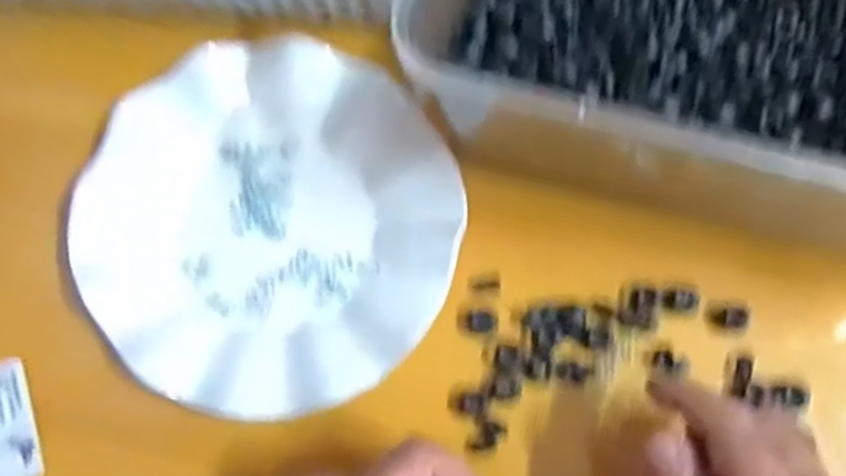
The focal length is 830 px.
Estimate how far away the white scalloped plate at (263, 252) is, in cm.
42.1
